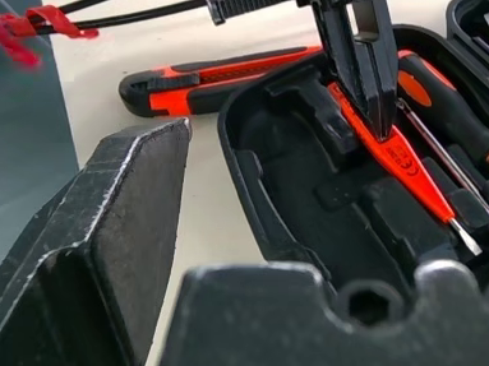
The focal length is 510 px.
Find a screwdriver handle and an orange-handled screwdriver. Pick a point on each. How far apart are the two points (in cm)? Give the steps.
Screwdriver handle: pixel (437, 100), depth: about 26.3 cm
Orange-handled screwdriver: pixel (393, 153), depth: about 24.5 cm
Difference across the image: about 3.7 cm
Depth difference = 26.3 - 24.5 = 1.8 cm
Total distance = sqrt(difference across the image^2 + depth difference^2) = sqrt(3.7^2 + 1.8^2) = 4.1 cm
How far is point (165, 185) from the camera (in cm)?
8.7
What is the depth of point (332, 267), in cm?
22.5
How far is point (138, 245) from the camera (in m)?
0.071
